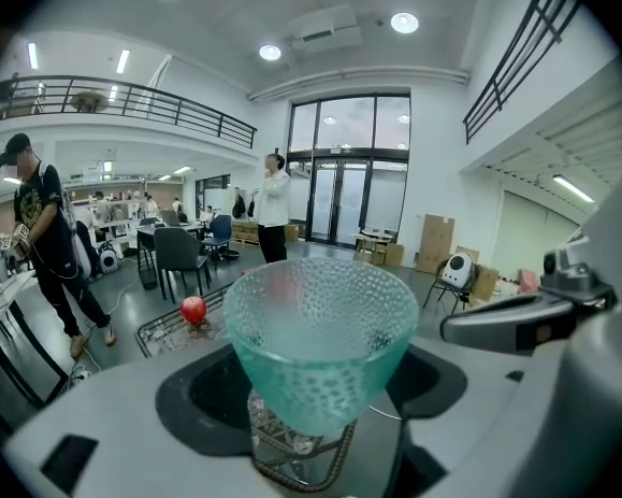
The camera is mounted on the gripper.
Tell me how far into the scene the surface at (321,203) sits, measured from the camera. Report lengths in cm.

452.1

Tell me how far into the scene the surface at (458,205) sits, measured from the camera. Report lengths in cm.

290.1

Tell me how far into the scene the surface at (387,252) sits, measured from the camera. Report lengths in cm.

341.3

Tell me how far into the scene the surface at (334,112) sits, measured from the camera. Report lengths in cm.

385.7

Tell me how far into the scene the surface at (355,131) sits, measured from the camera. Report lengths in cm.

376.2

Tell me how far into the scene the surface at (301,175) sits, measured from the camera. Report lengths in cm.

466.2

